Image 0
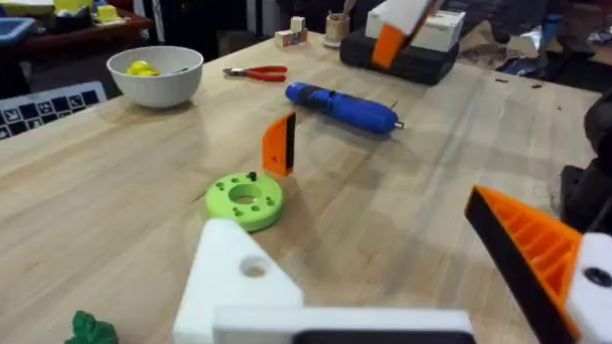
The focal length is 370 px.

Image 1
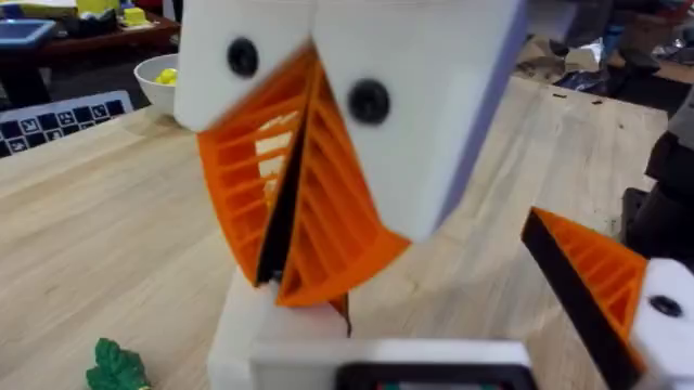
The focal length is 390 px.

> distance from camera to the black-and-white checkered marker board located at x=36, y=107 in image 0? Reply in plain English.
The black-and-white checkered marker board located at x=36, y=107 in image 0 has a depth from the camera of 132.9 centimetres.
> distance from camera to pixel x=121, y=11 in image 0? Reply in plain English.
Along the camera's viewing axis, pixel x=121, y=11 in image 0 is 157.3 centimetres out.
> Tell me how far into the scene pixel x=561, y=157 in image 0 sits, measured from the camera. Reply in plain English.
The distance from the camera to pixel x=561, y=157 in image 0 comes out to 56.5 centimetres.
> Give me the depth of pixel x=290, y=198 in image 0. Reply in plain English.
The camera sees pixel x=290, y=198 in image 0 at a depth of 44.7 centimetres.
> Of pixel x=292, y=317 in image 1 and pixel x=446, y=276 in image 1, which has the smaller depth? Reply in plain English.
Between pixel x=446, y=276 in image 1 and pixel x=292, y=317 in image 1, the nearer to the camera turns out to be pixel x=292, y=317 in image 1.
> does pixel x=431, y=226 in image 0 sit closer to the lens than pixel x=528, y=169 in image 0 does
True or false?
true
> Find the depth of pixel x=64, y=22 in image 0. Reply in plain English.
The picture puts pixel x=64, y=22 in image 0 at a depth of 128.5 centimetres.
